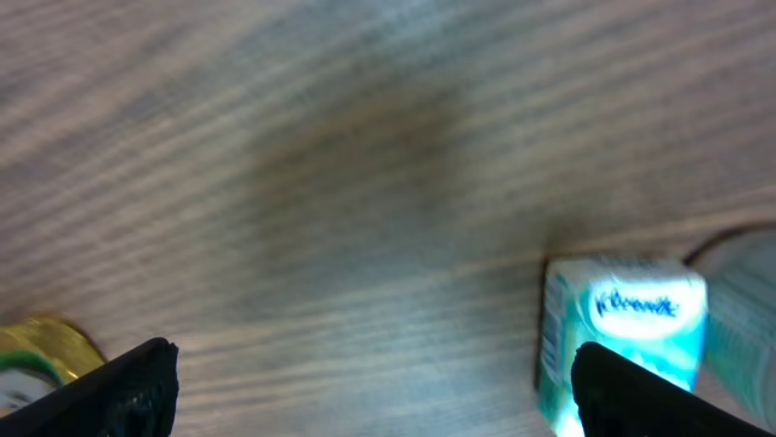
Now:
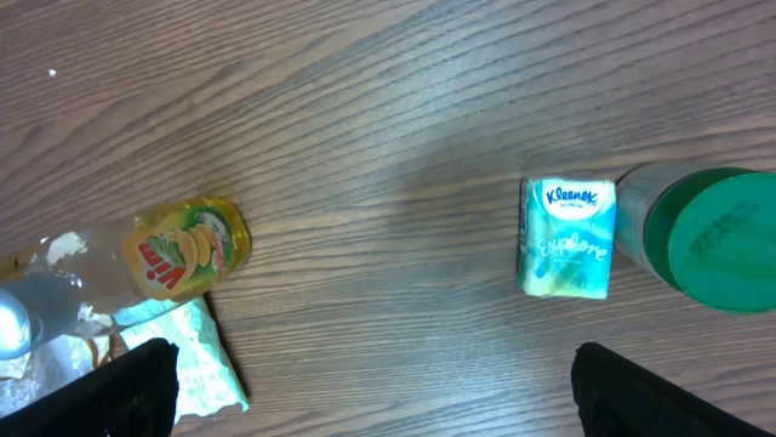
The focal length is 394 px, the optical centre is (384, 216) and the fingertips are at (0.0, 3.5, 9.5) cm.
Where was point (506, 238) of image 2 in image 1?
[518, 344]
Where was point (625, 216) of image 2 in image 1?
[720, 333]
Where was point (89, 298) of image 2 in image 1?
out of view
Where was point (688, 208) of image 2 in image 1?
out of view
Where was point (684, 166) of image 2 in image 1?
out of view
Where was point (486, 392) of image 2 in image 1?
out of view
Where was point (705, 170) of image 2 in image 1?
out of view
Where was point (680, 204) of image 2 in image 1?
out of view
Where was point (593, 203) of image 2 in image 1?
[672, 316]
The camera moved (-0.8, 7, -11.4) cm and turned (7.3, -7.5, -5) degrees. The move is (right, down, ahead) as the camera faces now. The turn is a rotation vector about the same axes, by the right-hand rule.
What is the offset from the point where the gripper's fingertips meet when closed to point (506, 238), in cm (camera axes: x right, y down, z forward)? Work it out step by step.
In image 1: (518, 344)
Lens distortion: small
Corrected for the turn = (518, 344) rotated by (-7.3, 7.5, 5) degrees = (572, 427)
Parallax in y = 427 - 238 = 189 px
Pixels from centre = 427 - 216 = 211 px
Depth = (focal length * move down - pixels from centre * move ahead) / parallax = (394 * 7 - 211 * (-11.4)) / 189 = (2758 - (-2405.4)) / 189 = 5163.4 / 189 = 27.3 cm
Right of the camera = (x - centre x) * depth / focal length = (506 - 384) * 27.3 / 394 = 8.5 cm
Down from the camera = (y - centre y) * depth / focal length = (238 - 216) * 27.3 / 394 = 1.5 cm
Offset = (right, down, depth) - fingertips = (8.5, 1.5, 27.3) - (0.0, 3.5, 9.5) = (8.5, -2.0, 17.8) cm
Is that point where the fingertips would close? no
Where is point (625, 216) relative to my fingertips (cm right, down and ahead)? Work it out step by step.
In image 1: (720, 333)
Lens distortion: small
Corrected for the turn = (720, 333) rotated by (-7.3, 7.5, 5) degrees = (829, 449)
Parallax in y = 449 - 216 = 233 px
Pixels from centre = 449 - 216 = 233 px
Depth = (focal length * move down - pixels from centre * move ahead) / parallax = (394 * 7 - 233 * (-11.4)) / 233 = (2758 - (-2656.2)) / 233 = 5414.2 / 233 = 23.2 cm
Right of the camera = (x - centre x) * depth / focal length = (625 - 384) * 23.2 / 394 = 14.2 cm
Down from the camera = (y - centre y) * depth / focal length = (216 - 216) * 23.2 / 394 = 0.0 cm
Offset = (right, down, depth) - fingertips = (14.2, 0.0, 23.2) - (0.0, 3.5, 9.5) = (14.2, -3.5, 13.7) cm
Is that point where the fingertips would close? no
